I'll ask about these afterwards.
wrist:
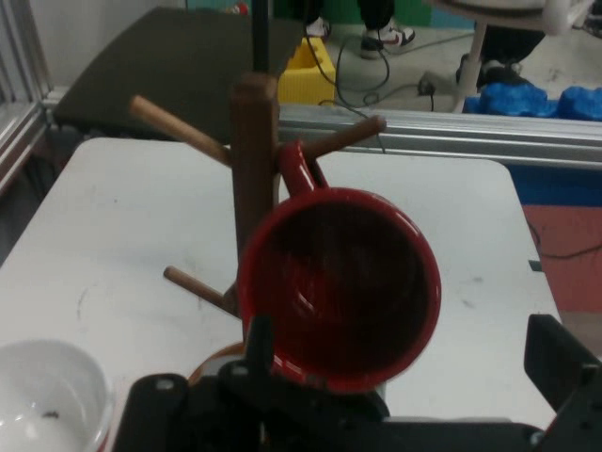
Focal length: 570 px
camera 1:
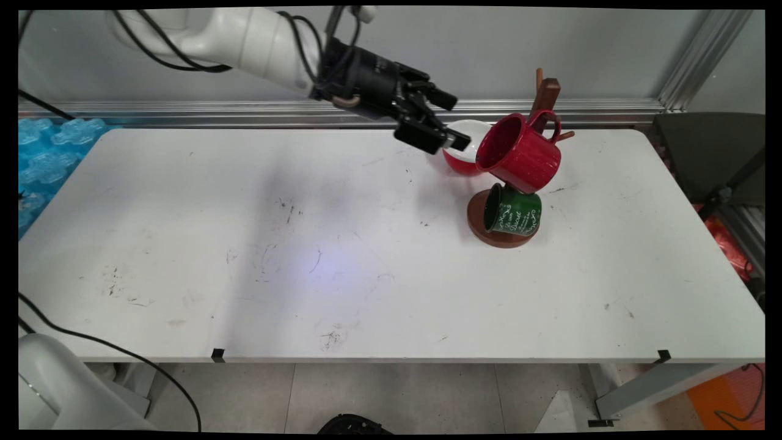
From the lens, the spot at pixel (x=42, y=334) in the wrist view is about 55.8 centimeters away.
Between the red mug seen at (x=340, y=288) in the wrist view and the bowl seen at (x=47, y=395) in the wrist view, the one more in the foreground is the red mug.
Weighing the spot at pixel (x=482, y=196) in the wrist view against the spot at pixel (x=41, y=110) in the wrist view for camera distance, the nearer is the spot at pixel (x=482, y=196) in the wrist view.
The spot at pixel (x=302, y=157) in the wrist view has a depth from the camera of 29.4 centimeters.
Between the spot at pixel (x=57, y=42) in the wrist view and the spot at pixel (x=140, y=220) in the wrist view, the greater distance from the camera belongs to the spot at pixel (x=57, y=42) in the wrist view.
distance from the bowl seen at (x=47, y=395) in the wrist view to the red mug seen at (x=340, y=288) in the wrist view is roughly 29.2 centimeters
